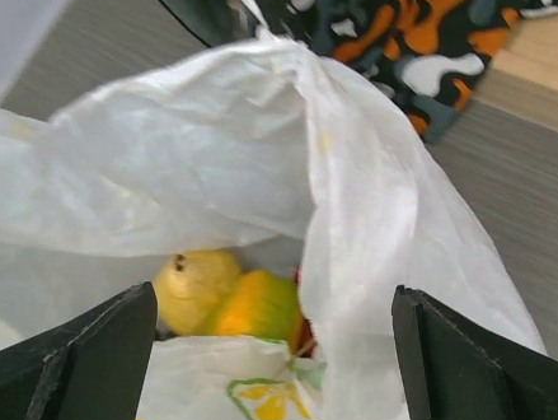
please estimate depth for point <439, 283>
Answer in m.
0.200 m
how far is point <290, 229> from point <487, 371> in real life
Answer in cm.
29.1 cm
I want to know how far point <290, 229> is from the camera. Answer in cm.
37.5 cm
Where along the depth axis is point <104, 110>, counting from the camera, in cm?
27.0 cm
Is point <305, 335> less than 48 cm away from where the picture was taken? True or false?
True
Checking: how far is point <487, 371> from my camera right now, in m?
0.085 m
